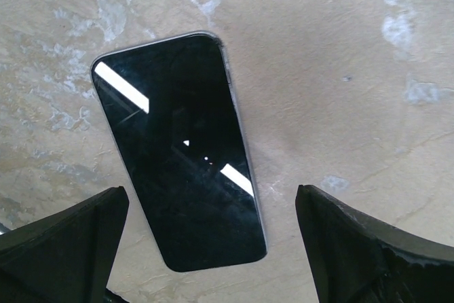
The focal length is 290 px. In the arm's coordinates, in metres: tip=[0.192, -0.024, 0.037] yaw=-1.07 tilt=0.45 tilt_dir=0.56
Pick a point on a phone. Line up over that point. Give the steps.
Phone: pixel (162, 81)
Going straight down, the gripper lands at: (214, 173)
Error right in the picture ≈ -0.026 m
Error up in the picture ≈ 0.052 m
Picture right, in the arm's axes = (cos(yaw), sin(yaw)) = (cos(-1.07), sin(-1.07)) = (0.480, -0.877)
Picture up, in the arm's axes = (-sin(yaw), cos(yaw)) = (0.877, 0.480)
Move = error right × picture right + error up × picture up = -0.026 × (0.480, -0.877) + 0.052 × (0.877, 0.480) = (0.033, 0.048) m
Target = tip + move = (0.192, -0.024) + (0.033, 0.048) = (0.225, 0.024) m
Length of the move = √(0.033² + 0.048²) = 0.058 m
Lined up to begin with (within 0.02 m)? 0.058 ≥ 0.02, so no
